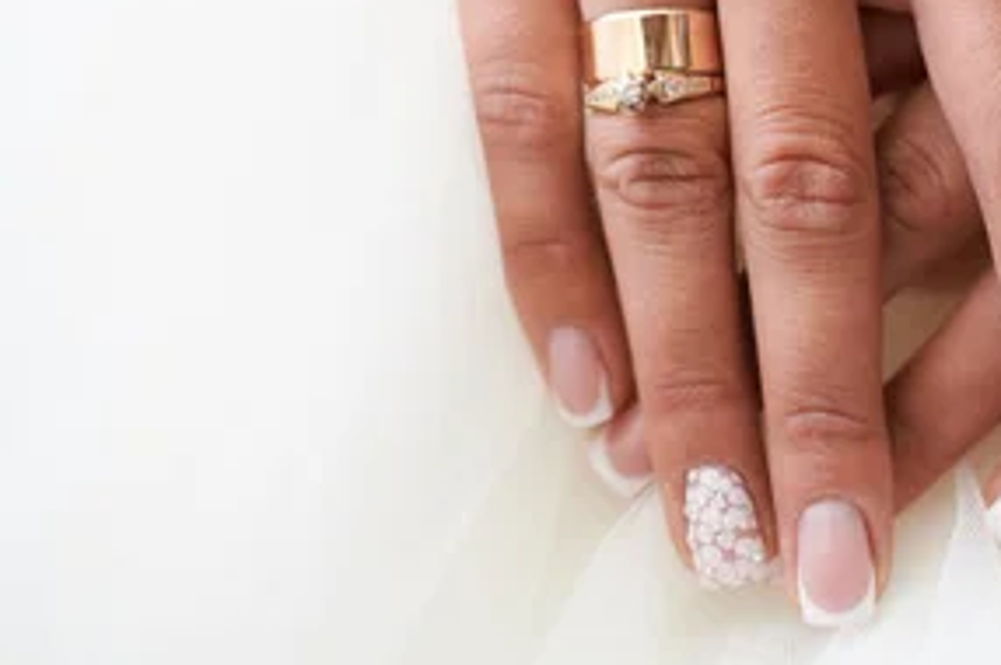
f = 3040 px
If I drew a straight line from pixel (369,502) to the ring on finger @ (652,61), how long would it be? 7.6 centimetres
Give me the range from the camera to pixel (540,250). 45.4 centimetres
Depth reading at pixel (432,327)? 44.5 centimetres
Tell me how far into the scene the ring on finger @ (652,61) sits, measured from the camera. 45.2 centimetres
